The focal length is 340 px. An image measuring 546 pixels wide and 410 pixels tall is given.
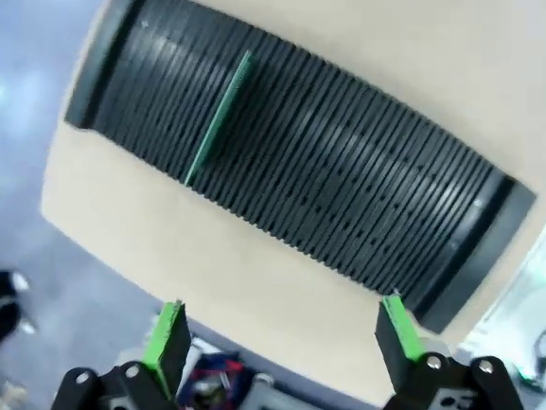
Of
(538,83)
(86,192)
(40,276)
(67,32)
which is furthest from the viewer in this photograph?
(40,276)

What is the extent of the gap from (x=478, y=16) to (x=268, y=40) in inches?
8.79

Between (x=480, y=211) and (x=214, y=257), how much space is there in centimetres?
29.0

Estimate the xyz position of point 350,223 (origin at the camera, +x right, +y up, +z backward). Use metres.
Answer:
(0.076, -0.019, -0.331)

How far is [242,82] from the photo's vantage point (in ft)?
1.052

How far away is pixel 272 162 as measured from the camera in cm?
33.4

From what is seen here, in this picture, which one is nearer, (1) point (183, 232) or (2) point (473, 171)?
(2) point (473, 171)

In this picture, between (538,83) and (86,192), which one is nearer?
(538,83)

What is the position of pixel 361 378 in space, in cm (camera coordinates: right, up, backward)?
(11.4, -22.3, -39.4)

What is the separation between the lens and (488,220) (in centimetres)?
28.5

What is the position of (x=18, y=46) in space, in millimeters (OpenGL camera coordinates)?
(-1457, 904, -1416)

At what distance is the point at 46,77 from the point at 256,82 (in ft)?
5.556

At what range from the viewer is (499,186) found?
11.19 inches

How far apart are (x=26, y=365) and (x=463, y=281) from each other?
3.107 meters

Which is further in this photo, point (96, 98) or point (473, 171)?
point (96, 98)

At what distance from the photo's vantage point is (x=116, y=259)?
16.78 inches

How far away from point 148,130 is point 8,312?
7.255 feet

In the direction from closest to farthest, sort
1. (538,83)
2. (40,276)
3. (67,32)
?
(538,83)
(67,32)
(40,276)

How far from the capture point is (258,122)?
327 mm

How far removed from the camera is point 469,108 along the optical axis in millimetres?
300

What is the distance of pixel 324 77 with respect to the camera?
11.95 inches

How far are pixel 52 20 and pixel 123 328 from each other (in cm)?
169.6

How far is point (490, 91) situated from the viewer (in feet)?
0.954
